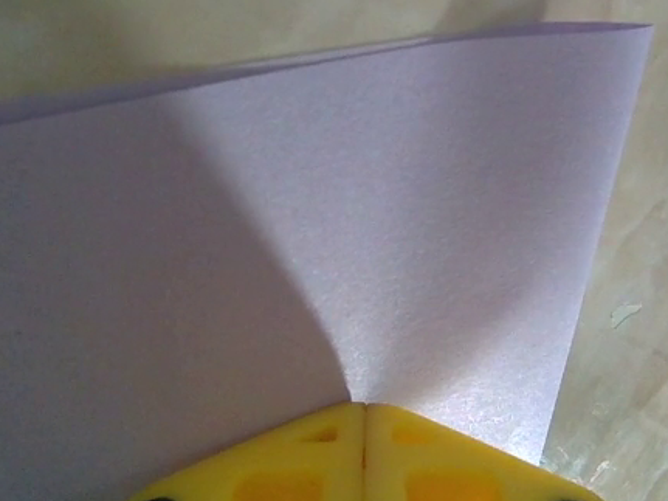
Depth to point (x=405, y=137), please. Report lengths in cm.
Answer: 7.5 cm
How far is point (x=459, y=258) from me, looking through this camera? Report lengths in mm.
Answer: 94 mm
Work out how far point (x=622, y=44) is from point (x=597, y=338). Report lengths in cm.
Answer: 7.7 cm
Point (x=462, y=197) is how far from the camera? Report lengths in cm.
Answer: 8.7 cm
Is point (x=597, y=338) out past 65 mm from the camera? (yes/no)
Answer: yes
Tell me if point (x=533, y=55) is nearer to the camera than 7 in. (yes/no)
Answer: yes
